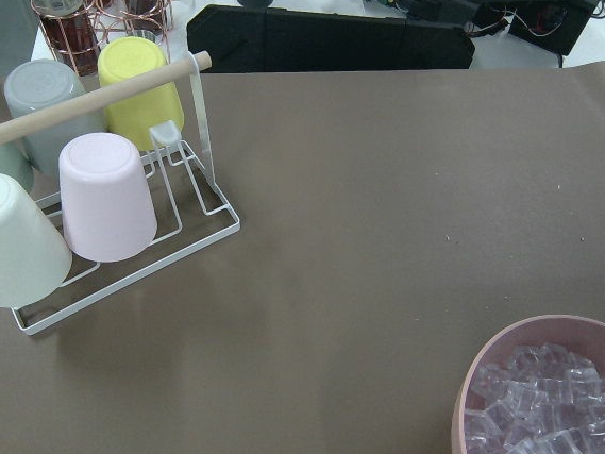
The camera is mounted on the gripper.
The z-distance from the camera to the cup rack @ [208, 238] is 50.5 centimeters.
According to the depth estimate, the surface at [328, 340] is 46.9 centimeters from the camera.
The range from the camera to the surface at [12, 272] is 35.1 centimeters.
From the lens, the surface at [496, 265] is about 52.9 centimeters away.
